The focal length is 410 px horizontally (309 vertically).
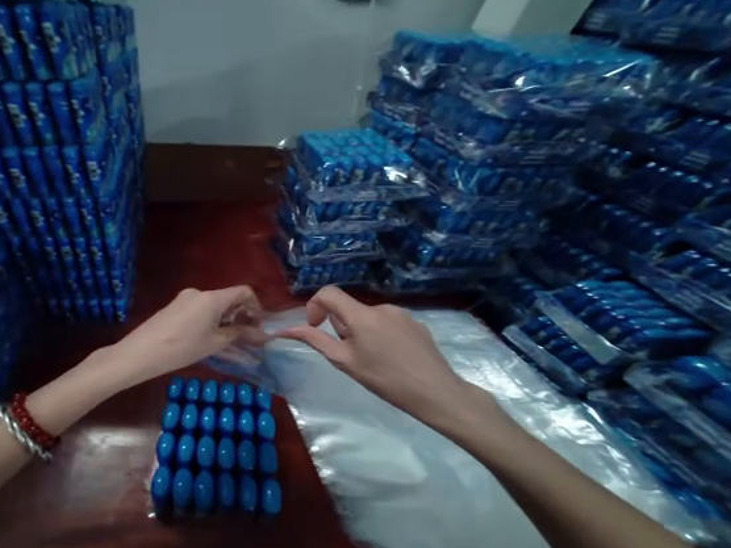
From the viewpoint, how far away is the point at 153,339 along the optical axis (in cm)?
25.1

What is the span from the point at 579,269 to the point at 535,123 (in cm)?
30.0

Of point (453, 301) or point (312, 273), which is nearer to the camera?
point (312, 273)

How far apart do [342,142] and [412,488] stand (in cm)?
56.0

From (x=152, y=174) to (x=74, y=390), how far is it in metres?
0.878

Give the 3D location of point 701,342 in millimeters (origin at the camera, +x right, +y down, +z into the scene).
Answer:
(329, 96, 620)

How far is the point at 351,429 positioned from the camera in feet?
1.673

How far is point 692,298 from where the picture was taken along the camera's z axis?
0.648 metres

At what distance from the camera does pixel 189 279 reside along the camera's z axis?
0.716 metres

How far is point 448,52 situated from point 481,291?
467 millimetres

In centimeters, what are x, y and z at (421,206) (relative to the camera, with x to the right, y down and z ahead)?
(7.5, -13.6, 70.9)

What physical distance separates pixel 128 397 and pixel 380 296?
1.520 feet

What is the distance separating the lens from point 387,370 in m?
0.284

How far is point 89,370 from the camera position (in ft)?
0.752

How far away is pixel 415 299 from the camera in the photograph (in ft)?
2.650

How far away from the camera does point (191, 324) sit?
266mm

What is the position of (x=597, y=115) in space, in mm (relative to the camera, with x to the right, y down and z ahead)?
(230, -229, 575)

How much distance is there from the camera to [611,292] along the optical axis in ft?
2.228

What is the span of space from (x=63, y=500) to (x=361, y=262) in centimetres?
57.7
